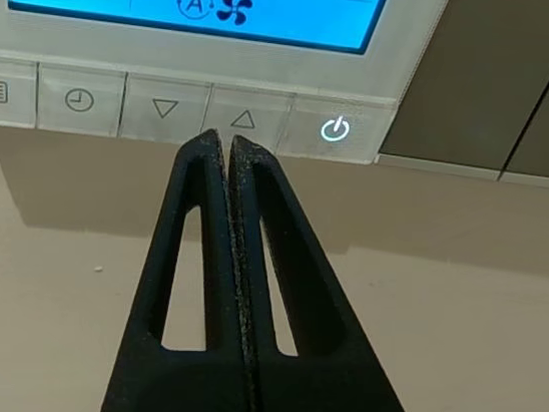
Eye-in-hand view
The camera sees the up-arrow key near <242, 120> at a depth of 5 inches.
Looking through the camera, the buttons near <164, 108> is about 5 inches away.
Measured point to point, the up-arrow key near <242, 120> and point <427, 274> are 4 inches apart.
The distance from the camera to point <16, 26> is 4 inches.
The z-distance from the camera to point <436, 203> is 7 inches.
